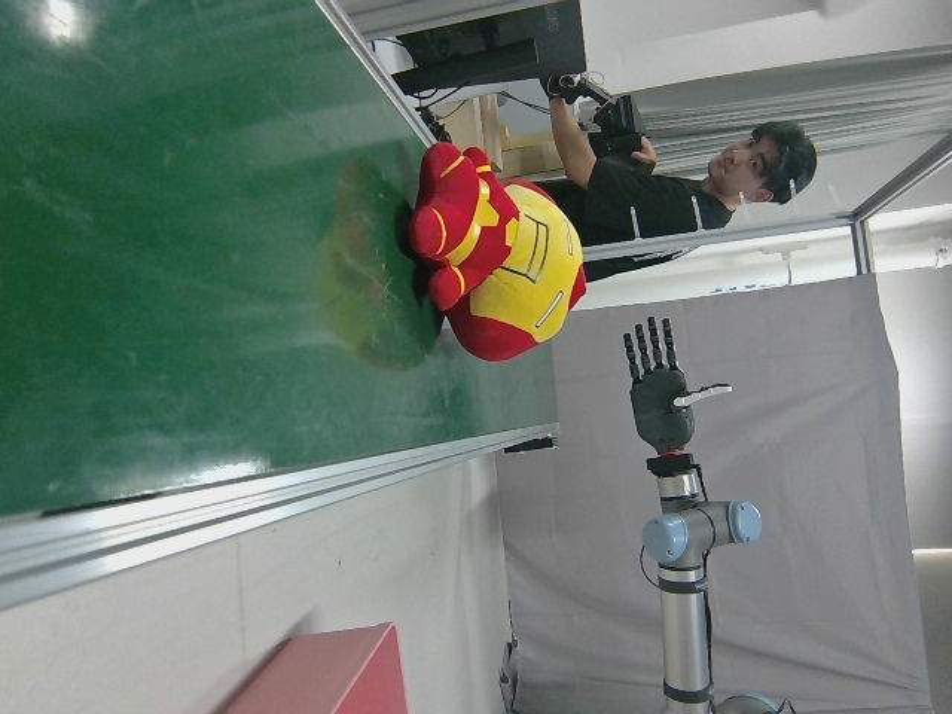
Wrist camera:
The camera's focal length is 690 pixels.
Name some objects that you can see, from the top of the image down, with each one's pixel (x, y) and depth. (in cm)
1. black monitor: [548, 39], 116.5 cm
2. red yellow plush toy: [507, 274], 51.7 cm
3. gray curtain: [821, 613], 155.8 cm
4. red box: [353, 671], 57.4 cm

